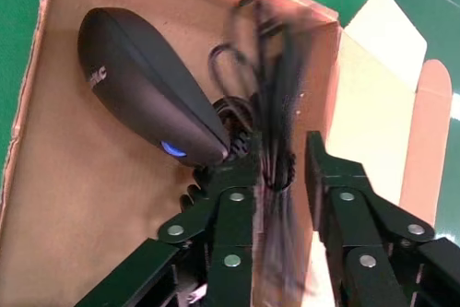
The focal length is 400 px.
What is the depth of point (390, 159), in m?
0.400
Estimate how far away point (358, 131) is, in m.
0.367
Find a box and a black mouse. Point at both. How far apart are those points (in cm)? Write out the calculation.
Box: pixel (85, 171), depth ~ 23.5 cm
Black mouse: pixel (147, 90), depth ~ 20.0 cm
Difference in the image plane ~ 6.3 cm
Depth difference = 23.5 - 20.0 = 3.5 cm
Straight-line distance = sqrt(difference in the image plane**2 + depth difference**2) = sqrt(6.3**2 + 3.5**2) = 7.2 cm
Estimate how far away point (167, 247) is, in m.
0.094
